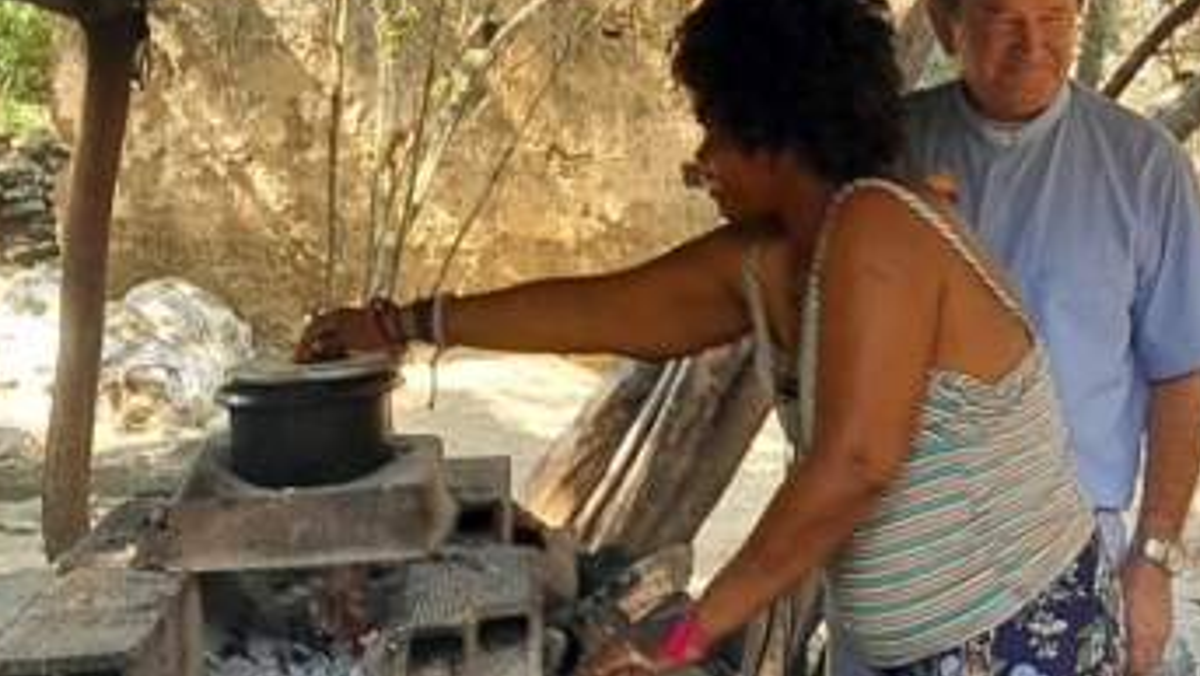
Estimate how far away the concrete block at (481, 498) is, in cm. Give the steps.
Endpoints: (503, 454), (503, 542)
True size ≈ 16.1 cm
Size in the image = 542 - 454 = 88 px
Focal length ≈ 1650 px
Depth = focal length * true size / size in the image = 1650 * 16.1 / 88 = 301.9 cm
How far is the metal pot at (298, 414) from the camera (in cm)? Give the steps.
Endpoints: (220, 401), (391, 401)
True size ≈ 27.1 cm
Size in the image = 391 - 220 = 171 px
Depth = focal length * true size / size in the image = 1650 * 27.1 / 171 = 261.5 cm
